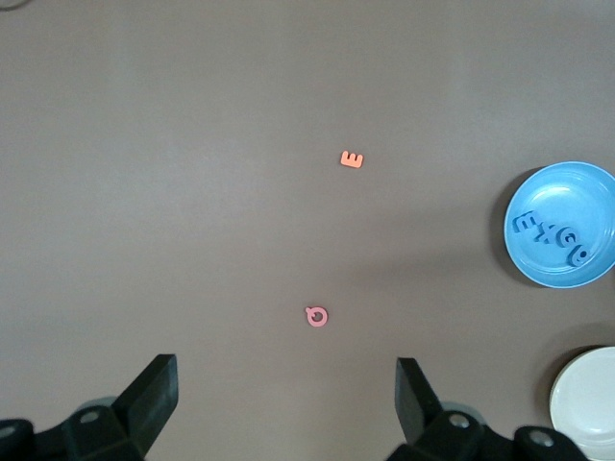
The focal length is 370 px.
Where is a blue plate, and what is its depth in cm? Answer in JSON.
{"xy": [560, 213], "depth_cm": 59.2}
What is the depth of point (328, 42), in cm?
57.2
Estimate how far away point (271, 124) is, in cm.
58.4
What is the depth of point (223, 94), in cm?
57.9
